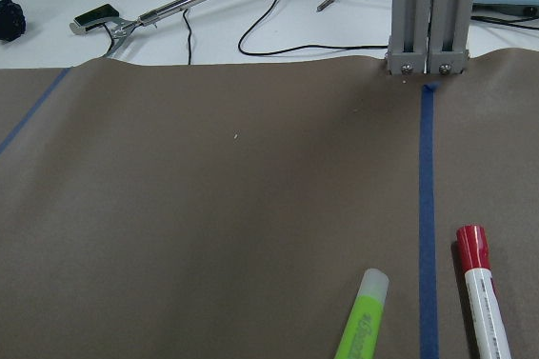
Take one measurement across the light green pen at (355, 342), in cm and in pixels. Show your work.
Physical size ≈ 1.7 cm
Edges: (342, 338), (373, 349)
Size in the image = sqrt((373 - 342)^2 + (349 - 338)^2) = 33 px
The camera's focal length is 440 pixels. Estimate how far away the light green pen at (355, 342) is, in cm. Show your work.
Depth = focal length * physical size / size in the image = 440 * 1.7 / 33 = 22.7 cm
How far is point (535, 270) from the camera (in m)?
0.27
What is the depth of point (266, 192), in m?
0.34
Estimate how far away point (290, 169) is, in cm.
35.2
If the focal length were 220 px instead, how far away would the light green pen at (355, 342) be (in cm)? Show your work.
Depth = focal length * physical size / size in the image = 220 * 1.7 / 33 = 11.3 cm
